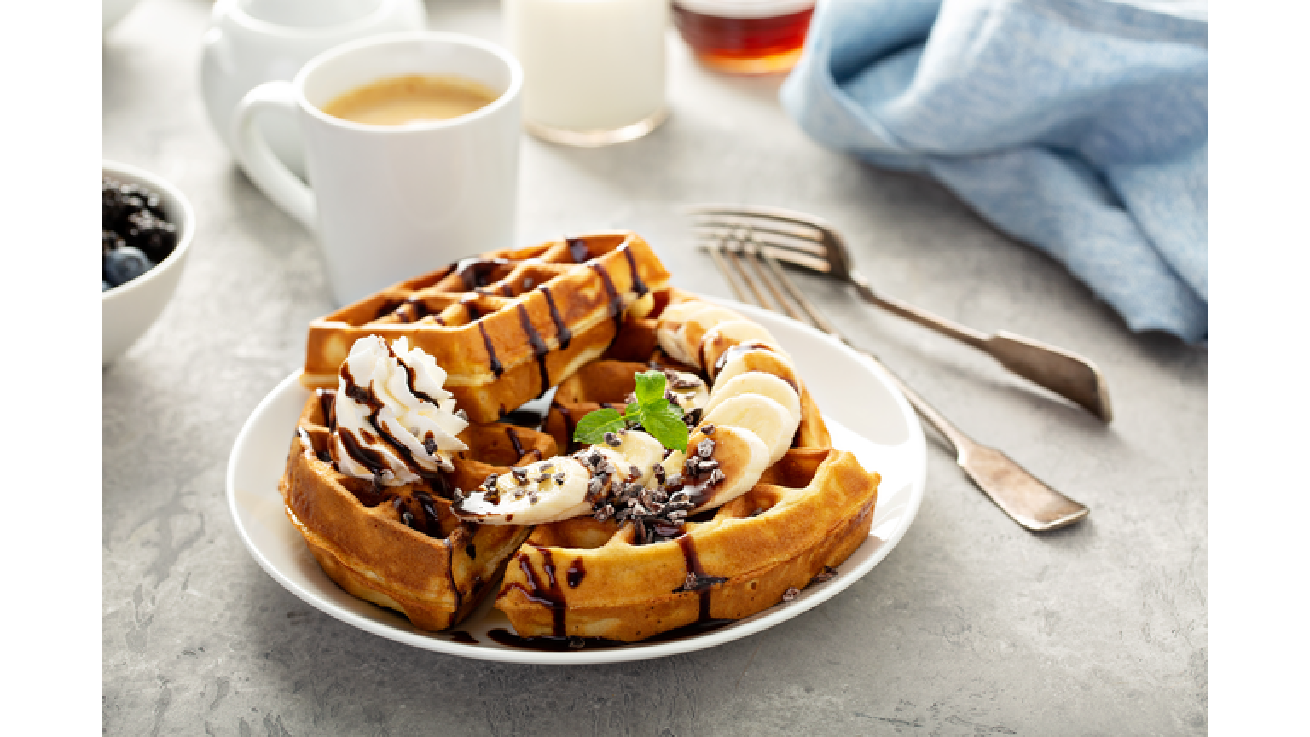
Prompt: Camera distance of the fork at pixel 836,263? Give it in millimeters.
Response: 699

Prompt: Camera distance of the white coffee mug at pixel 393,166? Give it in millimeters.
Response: 629

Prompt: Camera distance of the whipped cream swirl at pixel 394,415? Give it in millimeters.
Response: 512

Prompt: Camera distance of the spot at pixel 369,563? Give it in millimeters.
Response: 499

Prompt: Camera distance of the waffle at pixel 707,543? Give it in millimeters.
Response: 488

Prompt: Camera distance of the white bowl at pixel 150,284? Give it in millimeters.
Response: 606

